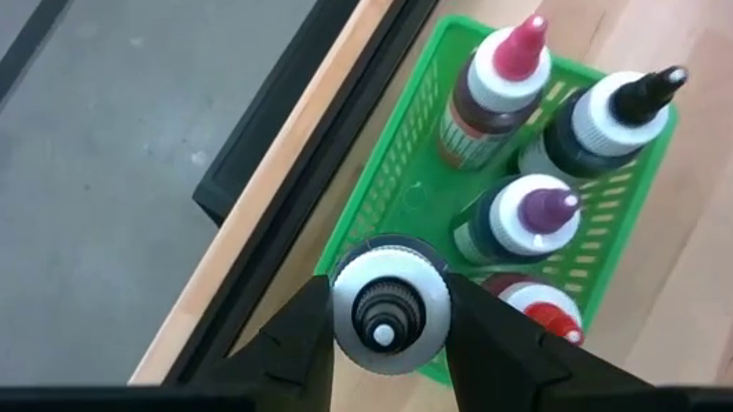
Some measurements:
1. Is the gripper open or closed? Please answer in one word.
Closed
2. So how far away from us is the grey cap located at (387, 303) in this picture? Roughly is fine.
3 inches
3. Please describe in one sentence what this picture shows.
A black gripper holds a bottle with a white and black cap over a green plastic basket, which contains several similar bottles with colored tips and rests on a wooden surface.
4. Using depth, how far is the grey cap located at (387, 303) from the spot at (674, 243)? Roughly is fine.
9 inches
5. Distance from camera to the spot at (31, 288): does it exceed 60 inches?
no
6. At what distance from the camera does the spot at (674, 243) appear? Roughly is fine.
10 inches
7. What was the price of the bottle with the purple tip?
The price of that bottle cannot be determined from the photo.
